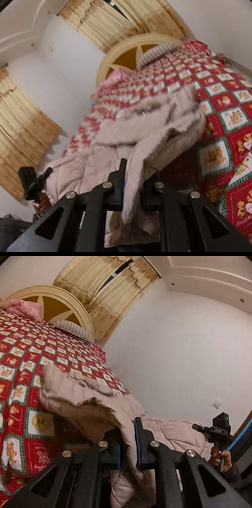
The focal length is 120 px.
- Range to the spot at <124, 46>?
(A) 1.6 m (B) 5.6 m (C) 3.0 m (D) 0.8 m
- (A)
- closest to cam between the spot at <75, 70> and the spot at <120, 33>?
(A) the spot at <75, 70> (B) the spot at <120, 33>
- (B)
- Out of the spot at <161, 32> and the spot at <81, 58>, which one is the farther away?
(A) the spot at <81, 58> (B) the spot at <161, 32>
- (A)
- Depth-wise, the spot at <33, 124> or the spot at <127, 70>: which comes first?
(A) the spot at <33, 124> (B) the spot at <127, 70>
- (A)
